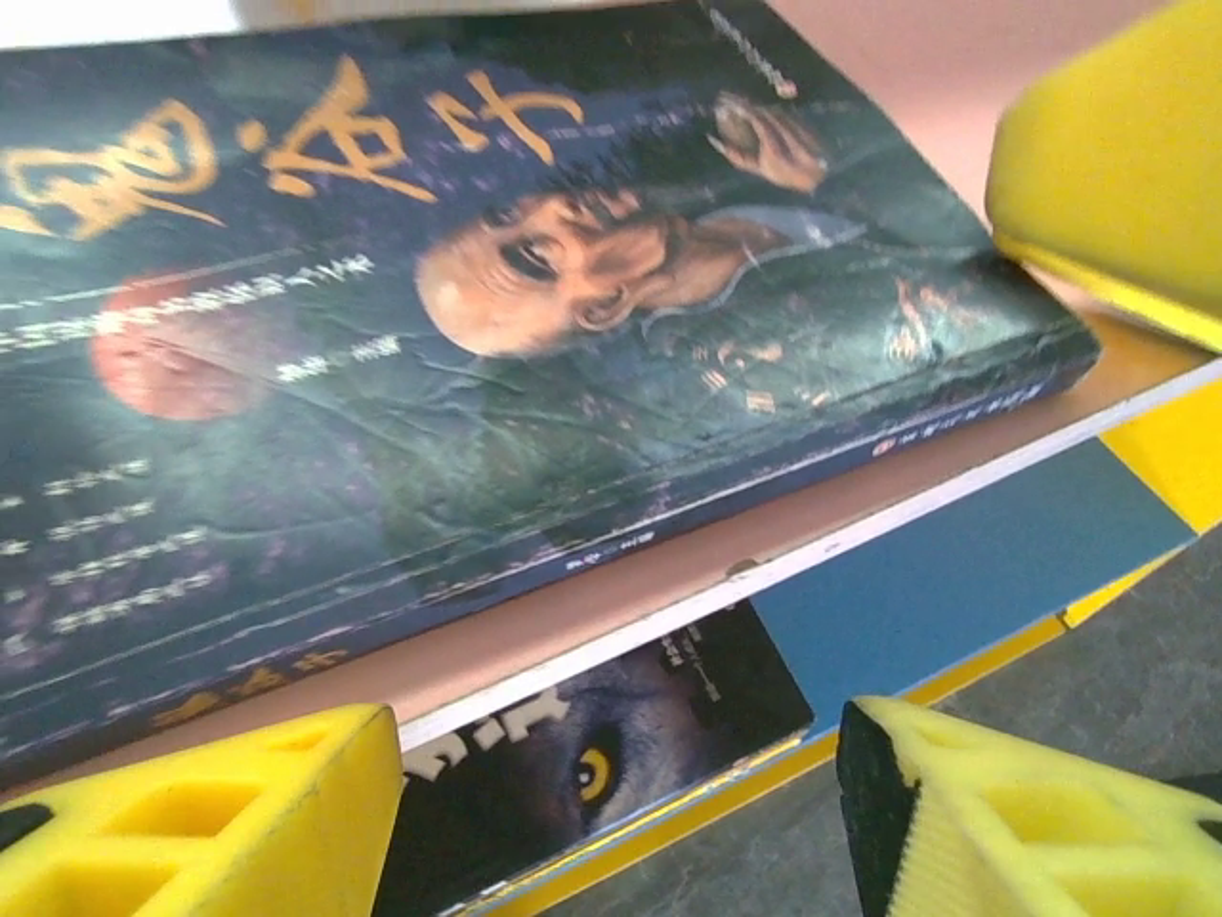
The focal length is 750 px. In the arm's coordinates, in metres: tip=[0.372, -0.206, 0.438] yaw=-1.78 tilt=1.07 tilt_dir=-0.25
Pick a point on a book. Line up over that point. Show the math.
Book: pixel (405, 319)
Where the gripper would land: (607, 758)
Error right in the picture ≈ -0.037 m
Error up in the picture ≈ 0.075 m
Picture right, in the arm's axes = (cos(yaw), sin(yaw)) = (cos(-1.78), sin(-1.78)) = (-0.208, -0.978)
Picture up, in the arm's axes = (-sin(yaw), cos(yaw)) = (0.978, -0.208)
Move = error right × picture right + error up × picture up = -0.037 × (-0.208, -0.978) + 0.075 × (0.978, -0.208) = (0.081, 0.021) m
Goal = tip + move = (0.372, -0.206) + (0.081, 0.021) = (0.453, -0.185) m
Length of the move = √(0.081² + 0.021²) = 0.084 m
Already lined up (within 0.02 m)? 0.084 ≥ 0.02, so no
